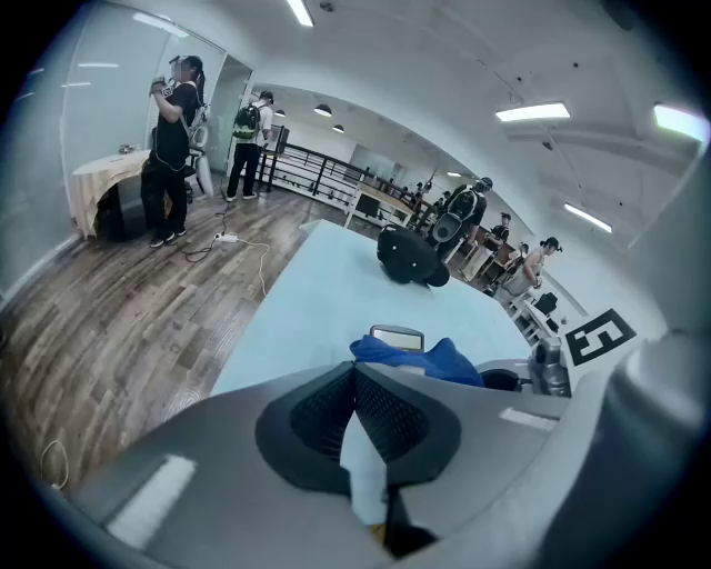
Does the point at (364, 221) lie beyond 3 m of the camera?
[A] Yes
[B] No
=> [A]
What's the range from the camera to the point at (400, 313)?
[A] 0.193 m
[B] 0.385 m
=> [B]
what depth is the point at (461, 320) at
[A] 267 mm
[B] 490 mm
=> [B]
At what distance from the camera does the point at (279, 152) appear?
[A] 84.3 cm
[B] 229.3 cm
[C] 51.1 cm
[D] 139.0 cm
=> [B]
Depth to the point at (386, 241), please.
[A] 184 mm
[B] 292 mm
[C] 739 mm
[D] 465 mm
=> [D]
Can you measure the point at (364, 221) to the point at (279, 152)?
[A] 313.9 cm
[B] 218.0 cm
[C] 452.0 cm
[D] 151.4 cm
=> [B]
